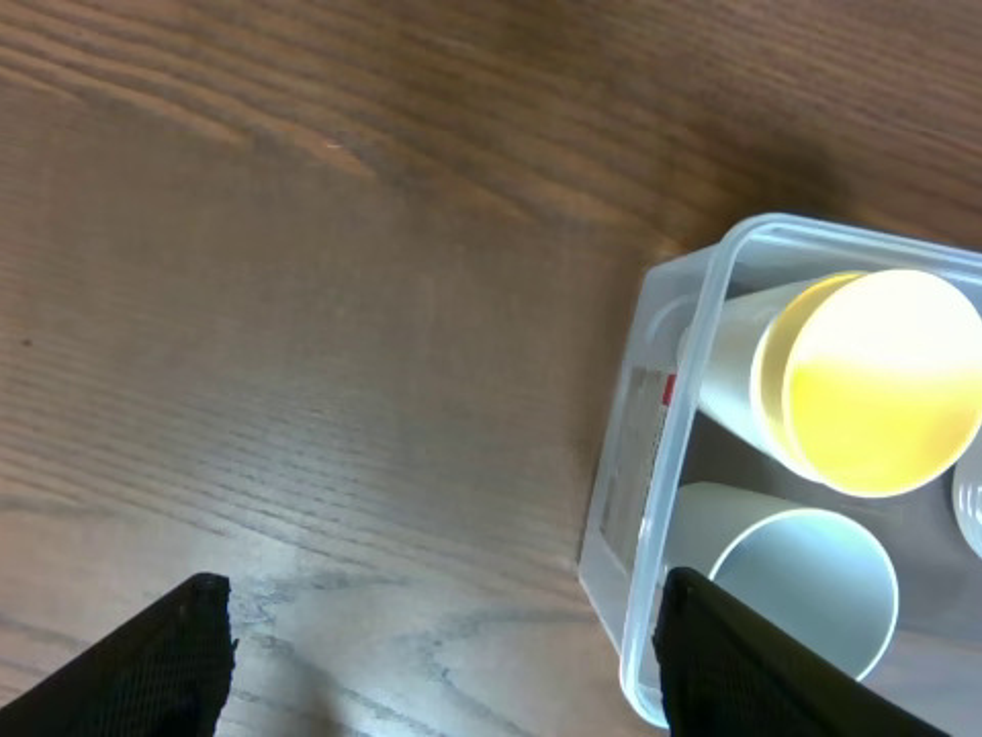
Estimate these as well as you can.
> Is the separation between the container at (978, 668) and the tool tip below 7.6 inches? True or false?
false
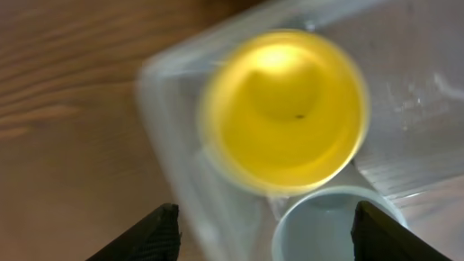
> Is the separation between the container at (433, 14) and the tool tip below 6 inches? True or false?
false
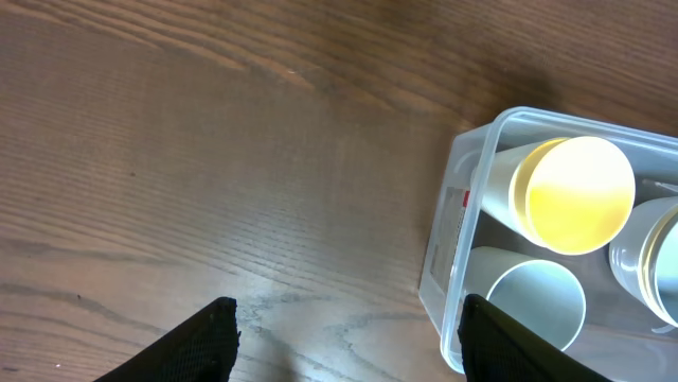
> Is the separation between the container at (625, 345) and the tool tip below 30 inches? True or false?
true
